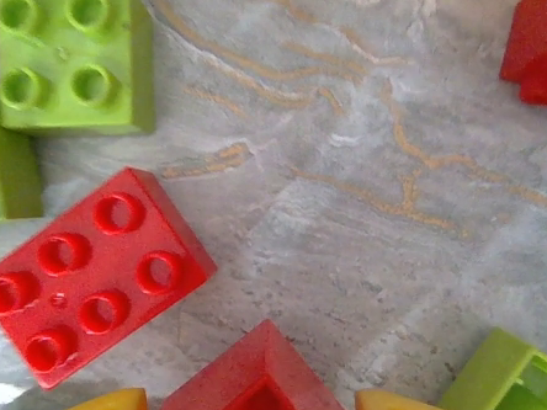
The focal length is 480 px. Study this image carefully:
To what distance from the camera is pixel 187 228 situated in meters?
0.12

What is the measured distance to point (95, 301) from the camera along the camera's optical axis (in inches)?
4.23

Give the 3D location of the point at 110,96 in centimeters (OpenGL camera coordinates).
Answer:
(-3.5, 2.4, -10.4)

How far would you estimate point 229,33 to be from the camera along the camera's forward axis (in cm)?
12.6

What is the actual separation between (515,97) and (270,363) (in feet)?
0.30

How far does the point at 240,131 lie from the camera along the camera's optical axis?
4.96 inches

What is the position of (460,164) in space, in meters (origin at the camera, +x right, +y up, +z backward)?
(0.047, 0.010, -0.125)

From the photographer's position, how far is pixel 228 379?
0.09 metres

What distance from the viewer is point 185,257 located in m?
0.11

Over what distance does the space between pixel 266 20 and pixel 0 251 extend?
0.10 metres

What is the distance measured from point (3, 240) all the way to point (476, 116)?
0.423 feet

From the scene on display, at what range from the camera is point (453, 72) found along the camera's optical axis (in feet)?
0.41

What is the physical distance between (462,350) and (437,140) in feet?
0.18

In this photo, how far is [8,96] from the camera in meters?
0.10

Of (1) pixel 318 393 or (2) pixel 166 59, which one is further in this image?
(2) pixel 166 59

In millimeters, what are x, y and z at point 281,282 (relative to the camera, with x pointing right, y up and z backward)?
(2, -20, -126)

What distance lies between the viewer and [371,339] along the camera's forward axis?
0.12m

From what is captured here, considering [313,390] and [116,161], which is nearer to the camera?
[313,390]

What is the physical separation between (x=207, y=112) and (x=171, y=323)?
57 millimetres

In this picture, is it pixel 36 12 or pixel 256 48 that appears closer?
pixel 36 12

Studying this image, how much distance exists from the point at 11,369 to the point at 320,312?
8.7 centimetres
